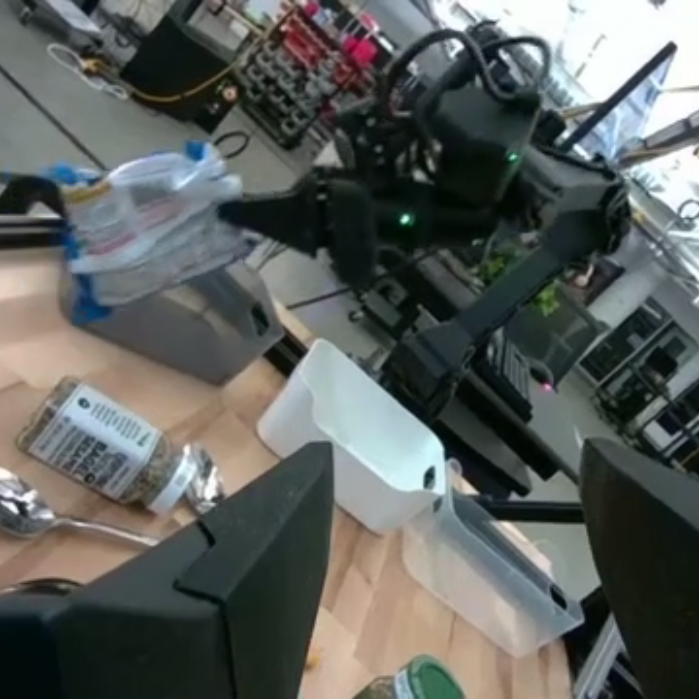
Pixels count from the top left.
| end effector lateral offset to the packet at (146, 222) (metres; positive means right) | -0.187 |
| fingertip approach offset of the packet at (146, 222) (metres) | 0.337 |
